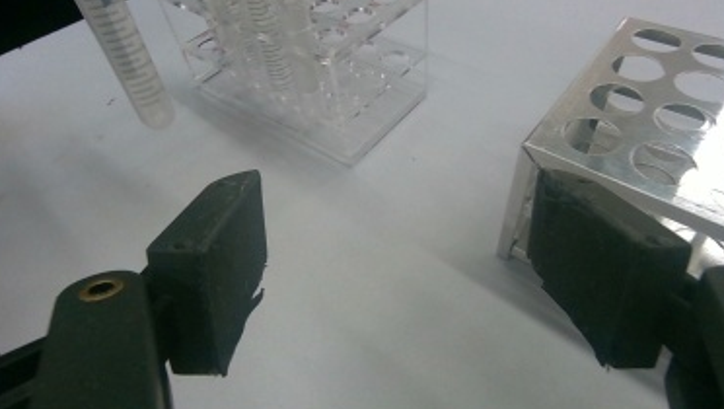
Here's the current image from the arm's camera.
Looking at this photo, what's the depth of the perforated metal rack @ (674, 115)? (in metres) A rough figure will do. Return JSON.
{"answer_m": 0.15}

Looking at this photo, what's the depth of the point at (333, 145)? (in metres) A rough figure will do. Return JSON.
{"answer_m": 0.26}

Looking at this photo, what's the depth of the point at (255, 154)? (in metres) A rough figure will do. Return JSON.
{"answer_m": 0.27}

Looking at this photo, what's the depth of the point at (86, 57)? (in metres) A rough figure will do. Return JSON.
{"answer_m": 0.36}

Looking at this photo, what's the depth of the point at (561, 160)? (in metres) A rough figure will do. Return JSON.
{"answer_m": 0.14}

